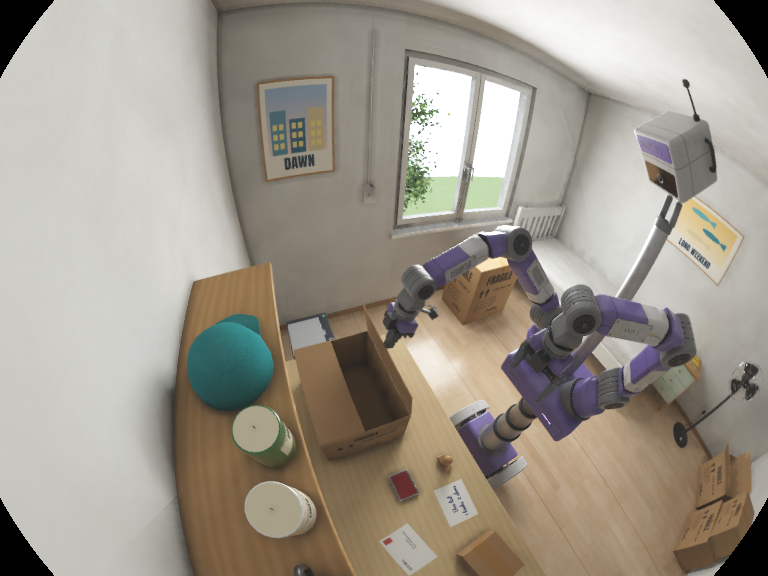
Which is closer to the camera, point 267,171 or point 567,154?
point 267,171

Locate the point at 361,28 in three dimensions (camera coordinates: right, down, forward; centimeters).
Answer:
(-13.3, -153.0, 101.3)

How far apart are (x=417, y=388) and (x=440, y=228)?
1560mm

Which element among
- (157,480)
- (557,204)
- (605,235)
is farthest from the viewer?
(557,204)

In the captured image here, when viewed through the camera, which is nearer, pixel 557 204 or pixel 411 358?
pixel 411 358

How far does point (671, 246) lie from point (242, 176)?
3773mm

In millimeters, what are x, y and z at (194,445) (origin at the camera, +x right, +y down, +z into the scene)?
(-310, 258, 298)

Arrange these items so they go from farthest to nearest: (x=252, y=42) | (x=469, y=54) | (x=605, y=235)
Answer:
1. (x=605, y=235)
2. (x=469, y=54)
3. (x=252, y=42)

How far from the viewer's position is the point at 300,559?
200mm

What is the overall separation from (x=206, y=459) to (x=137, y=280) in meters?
0.325

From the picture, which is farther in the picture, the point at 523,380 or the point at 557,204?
the point at 557,204

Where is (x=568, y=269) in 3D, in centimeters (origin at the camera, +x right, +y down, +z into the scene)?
(198.3, -19.9, 235.3)

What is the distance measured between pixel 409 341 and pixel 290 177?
160.4 centimetres

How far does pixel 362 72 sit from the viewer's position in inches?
47.96

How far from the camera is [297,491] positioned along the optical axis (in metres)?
0.240

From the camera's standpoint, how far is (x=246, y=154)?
1283 millimetres

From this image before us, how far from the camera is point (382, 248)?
2155 millimetres

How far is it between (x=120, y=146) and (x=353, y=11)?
1.542 meters

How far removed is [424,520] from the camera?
1.970ft

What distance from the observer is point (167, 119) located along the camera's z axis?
0.429 meters

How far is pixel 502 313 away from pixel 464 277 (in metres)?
0.719

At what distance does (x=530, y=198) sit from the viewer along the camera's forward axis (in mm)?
2480

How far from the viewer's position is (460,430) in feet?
4.494
